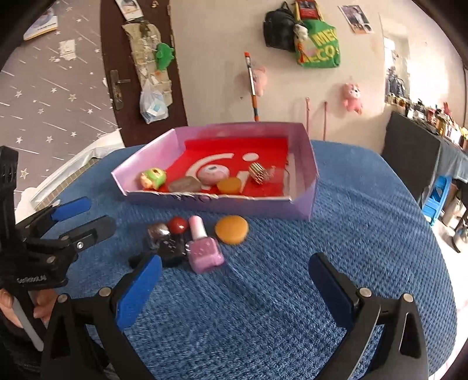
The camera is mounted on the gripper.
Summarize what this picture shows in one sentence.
Black gripper parts reach in at the edges of a view of a pink open box and a cluster of small colorful objects on a blue surface.
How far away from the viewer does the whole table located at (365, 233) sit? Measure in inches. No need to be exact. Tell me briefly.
Depth: 7 inches.
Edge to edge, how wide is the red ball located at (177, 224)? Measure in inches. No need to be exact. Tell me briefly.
Around 1 inch across.
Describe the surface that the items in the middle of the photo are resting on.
They are resting on a flat surface covered in dark blue, textured fabric.
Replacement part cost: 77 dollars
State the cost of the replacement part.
77 dollars
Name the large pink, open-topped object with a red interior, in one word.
Box
